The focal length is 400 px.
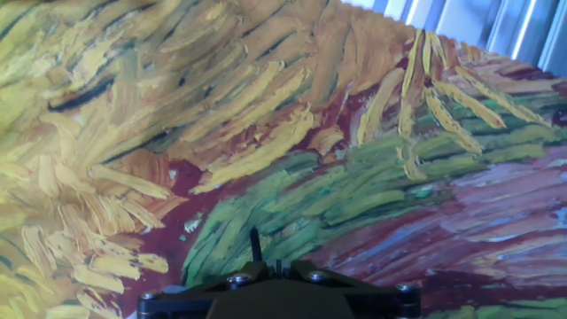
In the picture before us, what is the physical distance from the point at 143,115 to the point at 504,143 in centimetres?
26.2

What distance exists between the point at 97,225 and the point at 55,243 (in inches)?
1.36

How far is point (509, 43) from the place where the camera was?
290mm

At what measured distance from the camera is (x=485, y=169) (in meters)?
0.285

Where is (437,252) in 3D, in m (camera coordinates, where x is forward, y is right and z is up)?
(0.284, 0.107, -0.068)

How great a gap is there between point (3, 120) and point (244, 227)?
0.199 meters

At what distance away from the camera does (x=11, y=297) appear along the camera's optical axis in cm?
30.1

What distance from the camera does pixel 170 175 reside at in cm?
29.7

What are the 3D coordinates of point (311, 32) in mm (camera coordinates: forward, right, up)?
(297, 19, 91)

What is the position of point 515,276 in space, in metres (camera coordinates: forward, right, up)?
(0.280, 0.160, -0.084)

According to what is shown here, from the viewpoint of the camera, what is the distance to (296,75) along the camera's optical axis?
296 millimetres

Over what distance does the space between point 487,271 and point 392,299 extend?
20.6 centimetres

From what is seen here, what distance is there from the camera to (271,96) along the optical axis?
297mm

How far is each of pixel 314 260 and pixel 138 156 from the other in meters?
0.150

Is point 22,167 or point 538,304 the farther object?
point 22,167

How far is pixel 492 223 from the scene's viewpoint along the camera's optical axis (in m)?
0.283

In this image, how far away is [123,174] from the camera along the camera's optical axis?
29.7 cm

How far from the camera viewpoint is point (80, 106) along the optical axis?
301mm

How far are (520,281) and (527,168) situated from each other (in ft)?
0.258
